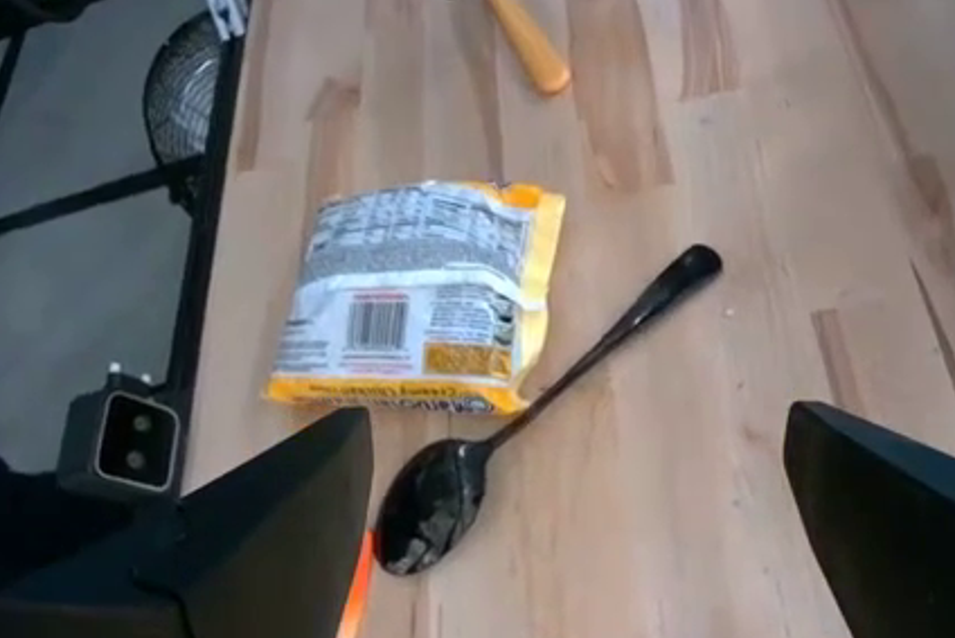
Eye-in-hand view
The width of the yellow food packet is 12.0 cm.
